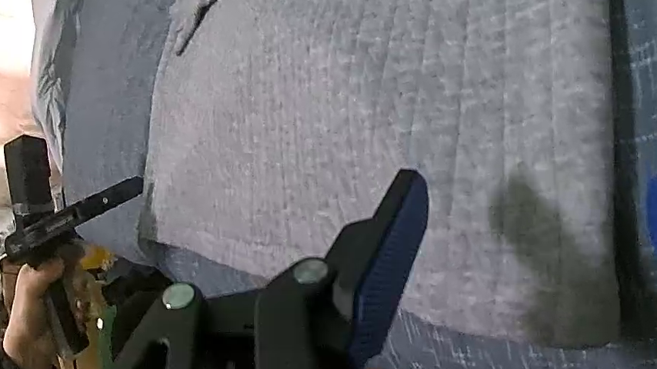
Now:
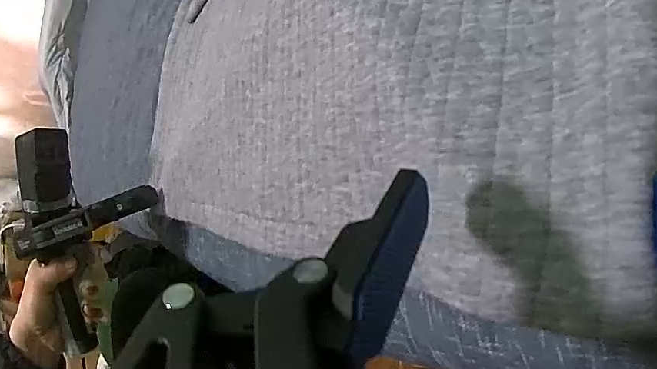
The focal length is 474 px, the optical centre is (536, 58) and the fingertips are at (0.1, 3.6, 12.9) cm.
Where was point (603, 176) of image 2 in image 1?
[553, 200]
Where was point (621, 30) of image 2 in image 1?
[563, 66]
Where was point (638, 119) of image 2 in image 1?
[581, 148]
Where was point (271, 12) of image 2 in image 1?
[253, 47]
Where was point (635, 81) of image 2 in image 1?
[576, 114]
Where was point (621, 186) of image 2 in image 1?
[570, 209]
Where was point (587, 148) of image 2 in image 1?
[537, 175]
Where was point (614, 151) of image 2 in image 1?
[561, 178]
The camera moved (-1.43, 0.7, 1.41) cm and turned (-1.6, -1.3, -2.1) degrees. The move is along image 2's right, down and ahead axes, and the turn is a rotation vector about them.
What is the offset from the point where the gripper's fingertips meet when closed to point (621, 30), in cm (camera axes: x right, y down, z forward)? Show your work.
In image 1: (563, 66)
Lens distortion: small
Corrected for the turn = (563, 66) rotated by (1.6, 1.3, 2.1) degrees = (574, 54)
Disparity in x = 574 − 621 = -47 px
Pixels from centre = 574 − 536 = 38 px
Depth = (focal length × move right − pixels from centre × move ahead) ÷ disparity = (474 × (-1.43) − 38 × 1.41) ÷ (-47) = (-677.82 − 53.58) ÷ (-47) = -731.4 ÷ (-47) = 15.6 cm
Right of the camera = (x − centre x) × depth ÷ focal length = (621 − 536) × 15.6 ÷ 474 = 2.8 cm
Down from the camera = (y − centre y) × depth ÷ focal length = (30 − 58) × 15.6 ÷ 474 = -0.9 cm
From the fingertips = (right, down, depth) − fingertips = (2.8, -0.9, 15.6) − (0.1, 3.6, 12.9) = (2.7, -4.5, 2.7) cm
Between the fingers? no
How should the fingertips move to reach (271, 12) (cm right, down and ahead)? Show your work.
In image 1: (253, 47)
Lens distortion: too large to triangulate
Depth ≈ 28.0 cm
Right of the camera ≈ -17.7 cm
Down from the camera ≈ -3.1 cm
From the fingertips = (right, down, depth) − fingertips = (-17.7, -3.1, 28.0) − (0.1, 3.6, 12.9) = (-17.8, -6.7, 15.1) cm
Between the fingers? no
